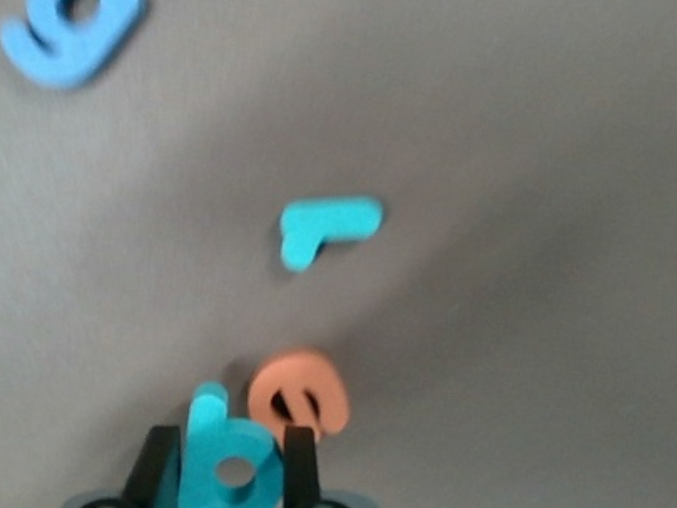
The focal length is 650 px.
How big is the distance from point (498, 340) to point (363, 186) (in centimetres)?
5.7

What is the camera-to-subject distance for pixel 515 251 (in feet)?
0.60

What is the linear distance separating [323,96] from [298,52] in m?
0.01

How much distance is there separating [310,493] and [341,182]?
3.13 inches

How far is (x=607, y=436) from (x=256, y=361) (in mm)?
103

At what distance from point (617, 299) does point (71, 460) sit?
0.16 m

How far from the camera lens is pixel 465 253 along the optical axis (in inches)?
7.08

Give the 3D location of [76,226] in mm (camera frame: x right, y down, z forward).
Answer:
(-69, -7, 165)

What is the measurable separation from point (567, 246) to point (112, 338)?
12.6 cm

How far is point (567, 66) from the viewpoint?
0.578 feet

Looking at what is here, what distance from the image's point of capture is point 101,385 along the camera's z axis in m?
0.17

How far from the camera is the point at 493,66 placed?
17.4 cm

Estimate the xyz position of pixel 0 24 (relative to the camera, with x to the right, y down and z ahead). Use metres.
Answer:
(-0.086, -0.059, 0.155)

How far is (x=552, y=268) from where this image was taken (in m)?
0.18

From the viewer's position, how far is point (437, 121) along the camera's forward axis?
0.17m

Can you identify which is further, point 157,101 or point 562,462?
point 562,462

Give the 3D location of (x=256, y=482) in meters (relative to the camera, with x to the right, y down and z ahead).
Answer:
(-0.020, 0.055, 0.156)

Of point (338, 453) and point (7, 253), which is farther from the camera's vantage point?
point (338, 453)

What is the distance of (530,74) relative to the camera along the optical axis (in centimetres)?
17.5

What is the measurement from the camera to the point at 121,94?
0.530 ft
